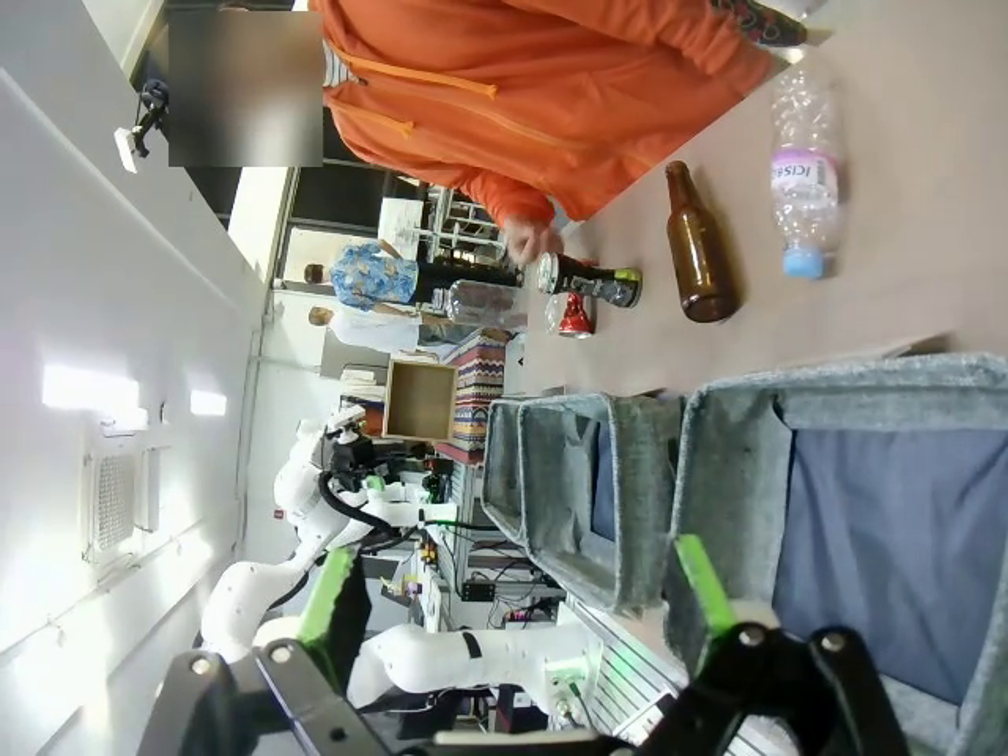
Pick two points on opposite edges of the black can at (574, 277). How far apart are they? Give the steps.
Real size: about 13.4 cm
Endpoints: (539, 271), (640, 289)
Size in the image = sqrt((640 - 539)^2 + (289 - 271)^2) = 103 px
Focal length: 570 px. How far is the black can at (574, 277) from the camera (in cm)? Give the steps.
Depth = focal length * real size / size in the image = 570 * 13.4 / 103 = 74.2 cm
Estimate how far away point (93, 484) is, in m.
2.336
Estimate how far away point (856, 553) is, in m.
0.325
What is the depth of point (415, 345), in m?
4.760
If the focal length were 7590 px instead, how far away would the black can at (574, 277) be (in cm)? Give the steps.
Depth = focal length * real size / size in the image = 7590 * 13.4 / 103 = 987.4 cm
